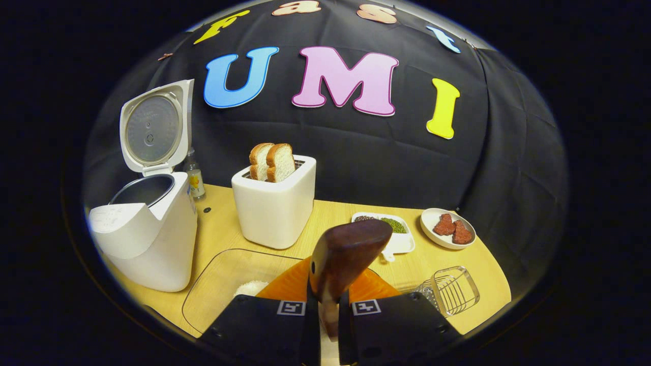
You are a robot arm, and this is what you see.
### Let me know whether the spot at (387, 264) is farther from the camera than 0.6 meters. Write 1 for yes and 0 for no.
0

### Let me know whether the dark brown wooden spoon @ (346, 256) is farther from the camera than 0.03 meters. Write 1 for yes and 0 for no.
1

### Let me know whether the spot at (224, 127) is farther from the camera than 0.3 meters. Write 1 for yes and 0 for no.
1

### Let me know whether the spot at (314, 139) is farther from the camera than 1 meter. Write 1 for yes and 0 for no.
0

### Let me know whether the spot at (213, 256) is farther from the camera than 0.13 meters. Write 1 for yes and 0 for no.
1

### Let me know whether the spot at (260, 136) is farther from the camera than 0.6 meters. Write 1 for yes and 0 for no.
0

